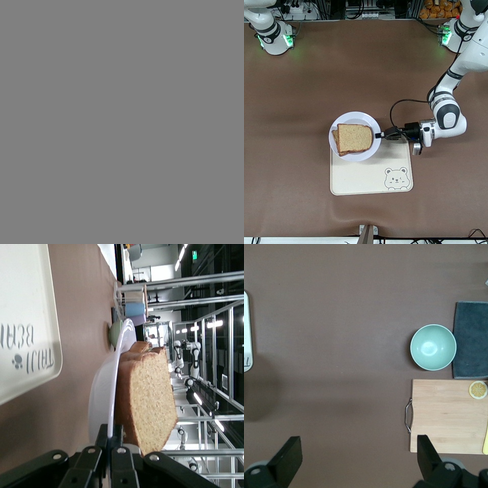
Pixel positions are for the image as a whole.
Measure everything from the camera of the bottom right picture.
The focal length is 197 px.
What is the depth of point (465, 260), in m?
0.59
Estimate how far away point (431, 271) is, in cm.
59.7
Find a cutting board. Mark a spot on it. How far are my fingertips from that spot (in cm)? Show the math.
Where the fingertips would meet: pixel (359, 438), depth ≈ 16.4 cm
Cutting board: pixel (453, 412), depth ≈ 61.8 cm
Forward = object depth - fingertip depth = 61.8 - 16.4 = 45.4 cm
Right of the fingertips ≈ 26.4 cm
Down from the fingertips ≈ 8.3 cm
Straight-line distance = √(forward² + right² + down²) = √(45.4² + 26.4² + 8.3²) = 53.2 cm
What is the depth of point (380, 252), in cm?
59.7
